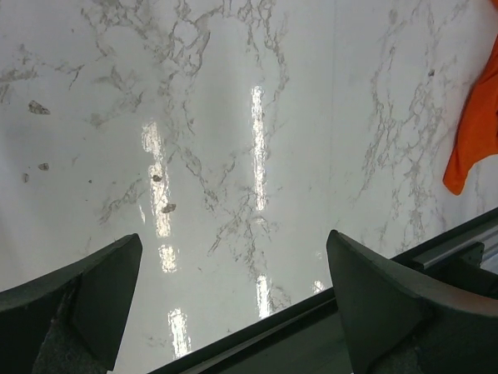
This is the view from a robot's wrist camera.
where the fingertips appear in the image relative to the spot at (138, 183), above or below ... below
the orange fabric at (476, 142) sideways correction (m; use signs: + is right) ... +0.323
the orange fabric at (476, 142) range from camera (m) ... 0.429
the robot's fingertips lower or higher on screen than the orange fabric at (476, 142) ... lower
